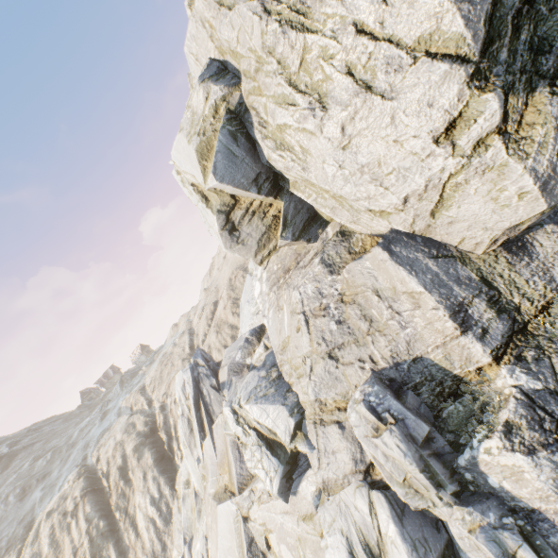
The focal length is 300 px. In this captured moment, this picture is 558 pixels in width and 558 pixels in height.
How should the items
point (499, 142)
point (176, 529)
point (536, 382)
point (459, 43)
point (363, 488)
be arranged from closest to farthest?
point (459, 43) → point (499, 142) → point (536, 382) → point (363, 488) → point (176, 529)

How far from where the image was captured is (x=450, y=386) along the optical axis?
983 centimetres

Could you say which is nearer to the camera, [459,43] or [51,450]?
[459,43]

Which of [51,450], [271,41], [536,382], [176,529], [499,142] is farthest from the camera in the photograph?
[51,450]

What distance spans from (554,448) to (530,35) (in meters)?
10.3

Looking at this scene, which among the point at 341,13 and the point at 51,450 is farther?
the point at 51,450

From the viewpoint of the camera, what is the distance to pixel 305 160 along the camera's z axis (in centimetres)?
1166

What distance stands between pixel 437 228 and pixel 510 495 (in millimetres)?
8101

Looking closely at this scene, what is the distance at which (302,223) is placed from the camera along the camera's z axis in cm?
1478

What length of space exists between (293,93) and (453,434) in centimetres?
1239

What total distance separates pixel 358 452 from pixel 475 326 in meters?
6.37

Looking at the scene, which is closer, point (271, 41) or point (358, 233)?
point (271, 41)

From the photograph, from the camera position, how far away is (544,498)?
24.9 feet

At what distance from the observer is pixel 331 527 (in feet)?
37.2

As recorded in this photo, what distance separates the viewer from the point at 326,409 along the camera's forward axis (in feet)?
41.9

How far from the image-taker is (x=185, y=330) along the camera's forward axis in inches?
1946

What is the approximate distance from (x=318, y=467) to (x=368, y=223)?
10210 millimetres

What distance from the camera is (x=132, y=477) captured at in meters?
29.0

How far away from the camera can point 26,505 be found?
41459 millimetres

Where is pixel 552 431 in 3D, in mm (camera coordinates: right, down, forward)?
(7258, 4033, 7774)

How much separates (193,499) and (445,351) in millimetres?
21453

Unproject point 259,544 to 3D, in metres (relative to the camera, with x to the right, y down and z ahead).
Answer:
(-0.97, 13.00, 14.46)

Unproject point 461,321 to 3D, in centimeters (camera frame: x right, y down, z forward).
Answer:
(577, 135, 943)
